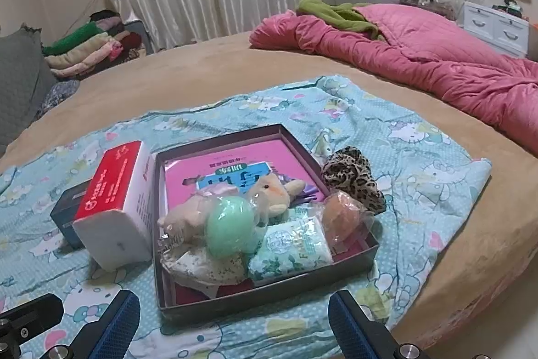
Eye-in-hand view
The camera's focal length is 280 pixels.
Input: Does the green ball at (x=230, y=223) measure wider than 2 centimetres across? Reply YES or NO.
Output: YES
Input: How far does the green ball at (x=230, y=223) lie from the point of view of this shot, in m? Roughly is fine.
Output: approx. 0.25 metres
